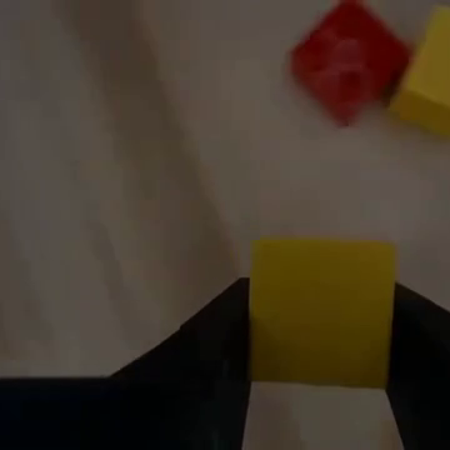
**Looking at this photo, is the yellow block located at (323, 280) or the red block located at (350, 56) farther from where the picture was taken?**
the red block

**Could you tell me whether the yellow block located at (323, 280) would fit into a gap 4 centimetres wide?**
yep

